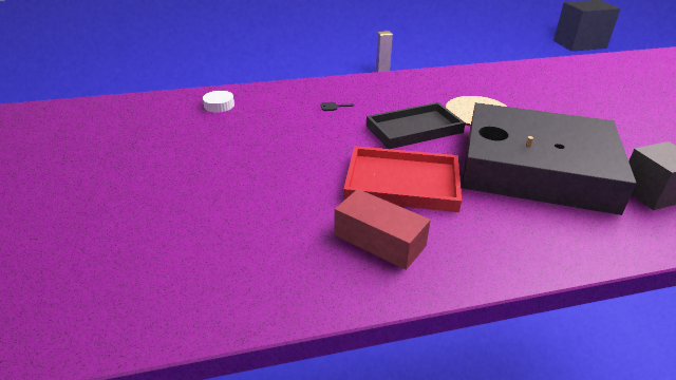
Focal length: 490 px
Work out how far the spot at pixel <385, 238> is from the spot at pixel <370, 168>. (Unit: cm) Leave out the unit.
16.1

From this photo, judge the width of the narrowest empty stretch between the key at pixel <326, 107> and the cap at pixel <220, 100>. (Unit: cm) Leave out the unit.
13.8

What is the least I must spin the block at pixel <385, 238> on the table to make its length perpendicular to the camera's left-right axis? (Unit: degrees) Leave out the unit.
55

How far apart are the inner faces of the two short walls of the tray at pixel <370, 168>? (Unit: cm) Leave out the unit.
12.5

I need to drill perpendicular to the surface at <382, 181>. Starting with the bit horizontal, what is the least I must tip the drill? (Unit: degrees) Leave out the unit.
90

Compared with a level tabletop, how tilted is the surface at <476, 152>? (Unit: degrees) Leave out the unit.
1

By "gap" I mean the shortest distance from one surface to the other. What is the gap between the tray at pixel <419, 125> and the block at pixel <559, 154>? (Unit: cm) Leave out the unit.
0.8

